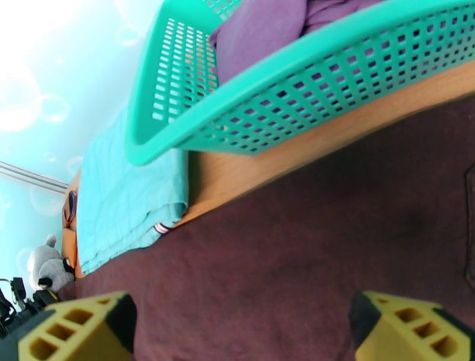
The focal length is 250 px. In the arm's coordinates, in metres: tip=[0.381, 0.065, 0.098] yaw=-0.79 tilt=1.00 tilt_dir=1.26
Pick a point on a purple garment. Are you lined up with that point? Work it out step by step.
Purple garment: pixel (256, 29)
Going straight down, the gripper lands at: (321, 295)
Error right in the picture ~ -0.005 m
Error up in the picture ~ 0.205 m
Picture right, in the arm's axes = (cos(yaw), sin(yaw)) = (cos(-0.79), sin(-0.79)) = (0.704, -0.710)
Picture up, in the arm's axes = (-sin(yaw), cos(yaw)) = (0.710, 0.704)
Move = error right * picture right + error up * picture up = -0.005 * (0.704, -0.710) + 0.205 * (0.710, 0.704) = (0.142, 0.148) m
Goal = tip + move = (0.381, 0.065) + (0.142, 0.148) = (0.523, 0.213) m
Length of the move = sqrt(0.142**2 + 0.148**2) = 0.205 m
Lined up (within 0.02 m)? 0.205 >= 0.02, so no
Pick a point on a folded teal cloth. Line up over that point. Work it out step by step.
Folded teal cloth: pixel (124, 195)
Going straight down, the gripper lands at: (321, 295)
Error right in the picture ~ -0.229 m
Error up in the picture ~ 0.110 m
Picture right, in the arm's axes = (cos(yaw), sin(yaw)) = (cos(-0.79), sin(-0.79)) = (0.704, -0.710)
Picture up, in the arm's axes = (-sin(yaw), cos(yaw)) = (0.710, 0.704)
Move = error right * picture right + error up * picture up = -0.229 * (0.704, -0.710) + 0.110 * (0.710, 0.704) = (-0.083, 0.240) m
Goal = tip + move = (0.381, 0.065) + (-0.083, 0.240) = (0.298, 0.305) m
Length of the move = sqrt((-0.083)**2 + 0.240**2) = 0.254 m
Lined up to begin with (within 0.02 m)? 0.254 >= 0.02, so no
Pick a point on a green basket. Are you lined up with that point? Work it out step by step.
Green basket: pixel (172, 82)
Going straight down, the gripper lands at: (321, 295)
Error right in the picture ~ -0.083 m
Error up in the picture ~ 0.171 m
Picture right, in the arm's axes = (cos(yaw), sin(yaw)) = (cos(-0.79), sin(-0.79)) = (0.704, -0.710)
Picture up, in the arm's axes = (-sin(yaw), cos(yaw)) = (0.710, 0.704)
Move = error right * picture right + error up * picture up = -0.083 * (0.704, -0.710) + 0.171 * (0.710, 0.704) = (0.063, 0.179) m
Goal = tip + move = (0.381, 0.065) + (0.063, 0.179) = (0.444, 0.244) m
Length of the move = sqrt(0.063**2 + 0.179**2) = 0.190 m
Lined up (within 0.02 m)? 0.190 >= 0.02, so no
